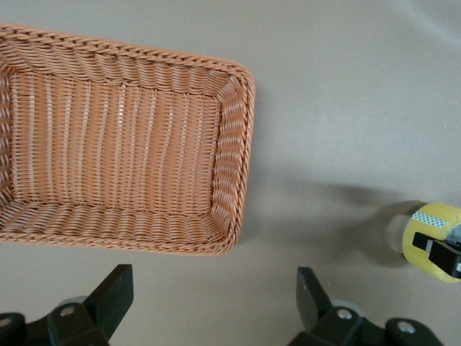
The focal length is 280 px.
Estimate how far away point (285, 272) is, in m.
0.446
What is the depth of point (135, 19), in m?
0.371
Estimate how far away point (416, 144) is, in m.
0.451
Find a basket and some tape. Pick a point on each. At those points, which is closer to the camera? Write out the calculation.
Basket: pixel (238, 144), depth ≈ 35.6 cm
Tape: pixel (424, 241), depth ≈ 41.3 cm
Compare the depths: 35.6 < 41.3
Closer: basket
